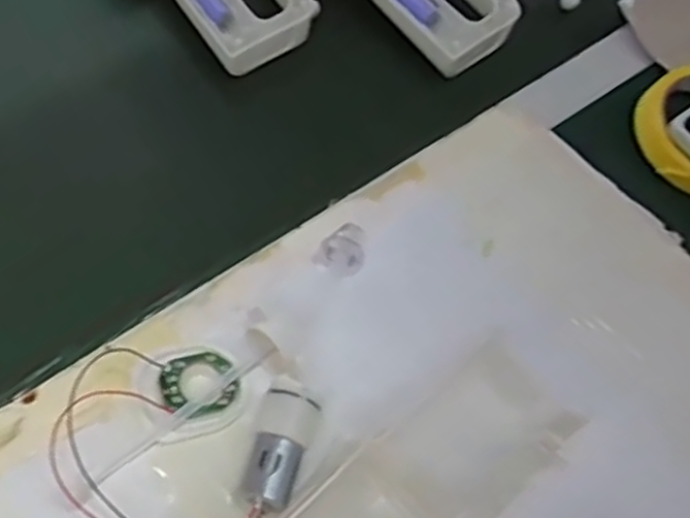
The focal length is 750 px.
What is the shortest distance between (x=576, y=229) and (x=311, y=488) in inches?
9.32

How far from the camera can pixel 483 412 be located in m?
0.413

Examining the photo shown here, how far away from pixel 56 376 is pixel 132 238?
0.640 feet

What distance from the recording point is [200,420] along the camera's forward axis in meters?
0.370

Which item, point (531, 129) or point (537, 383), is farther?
point (531, 129)

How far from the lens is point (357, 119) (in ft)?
1.878

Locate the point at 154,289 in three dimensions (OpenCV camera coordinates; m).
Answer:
(-0.147, 0.023, 0.547)

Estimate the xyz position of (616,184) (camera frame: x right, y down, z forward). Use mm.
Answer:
(161, -48, 520)

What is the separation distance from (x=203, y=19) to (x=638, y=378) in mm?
357

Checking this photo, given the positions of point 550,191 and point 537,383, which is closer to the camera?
point 537,383

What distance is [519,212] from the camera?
0.494 m

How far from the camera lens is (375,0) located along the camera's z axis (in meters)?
0.589

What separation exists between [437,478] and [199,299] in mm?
154

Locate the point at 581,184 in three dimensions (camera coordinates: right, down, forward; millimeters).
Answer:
(141, -48, 519)

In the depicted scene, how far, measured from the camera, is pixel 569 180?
0.519m

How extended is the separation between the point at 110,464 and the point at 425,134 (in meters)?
0.338

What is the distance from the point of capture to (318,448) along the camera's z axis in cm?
38.5

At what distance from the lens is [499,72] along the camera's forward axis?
0.602m

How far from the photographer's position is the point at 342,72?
0.573 m

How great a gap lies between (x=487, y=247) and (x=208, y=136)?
0.680ft
